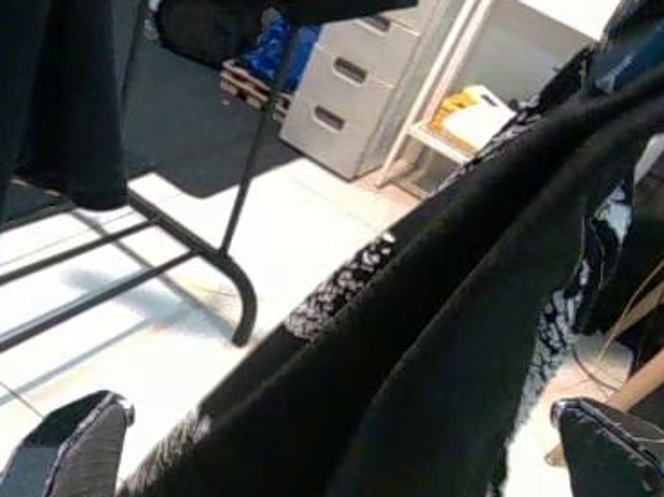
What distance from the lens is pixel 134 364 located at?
117.4cm

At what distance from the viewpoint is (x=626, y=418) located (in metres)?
0.103

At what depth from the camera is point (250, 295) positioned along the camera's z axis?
4.248 ft

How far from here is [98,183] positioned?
2.063 feet

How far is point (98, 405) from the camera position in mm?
100

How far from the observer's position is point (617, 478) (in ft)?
0.294

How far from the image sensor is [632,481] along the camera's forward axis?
3.40 inches

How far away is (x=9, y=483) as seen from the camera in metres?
0.080

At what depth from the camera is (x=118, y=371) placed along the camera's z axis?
3.766 feet
